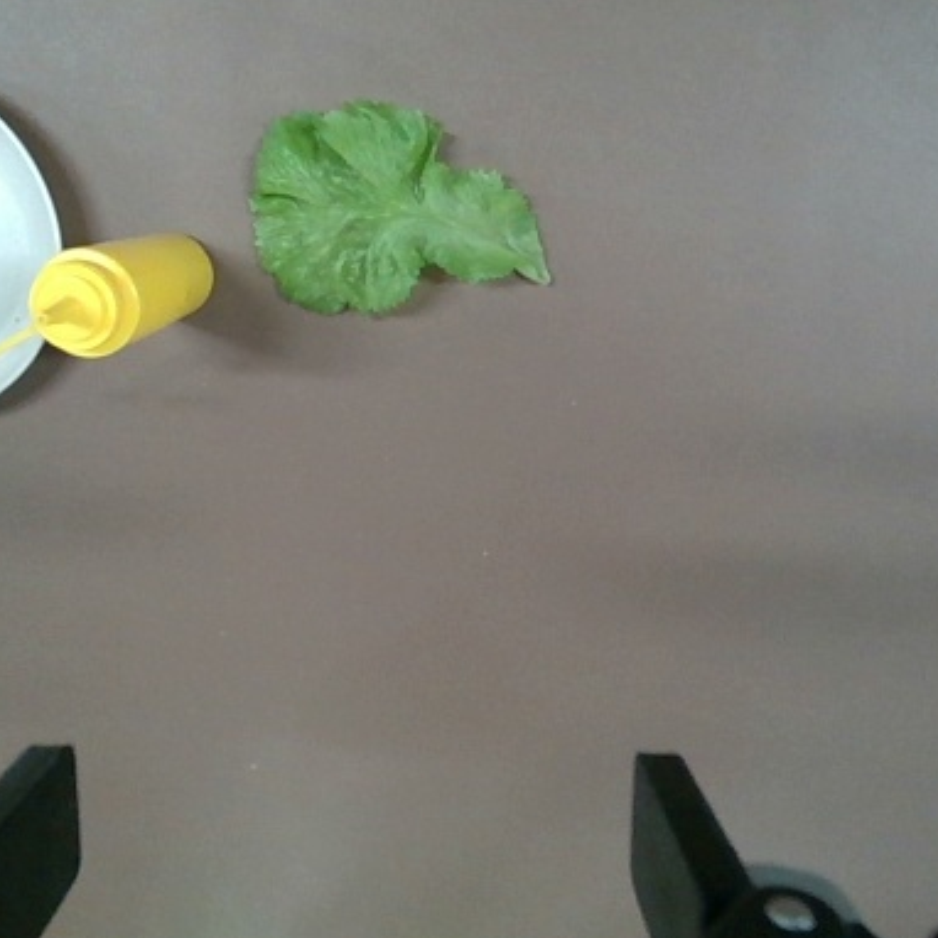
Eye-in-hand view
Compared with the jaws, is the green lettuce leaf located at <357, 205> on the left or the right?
left
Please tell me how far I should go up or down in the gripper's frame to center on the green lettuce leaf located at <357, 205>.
up: 14.0 cm
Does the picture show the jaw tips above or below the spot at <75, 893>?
above
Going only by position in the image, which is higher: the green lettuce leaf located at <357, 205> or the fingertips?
the green lettuce leaf located at <357, 205>
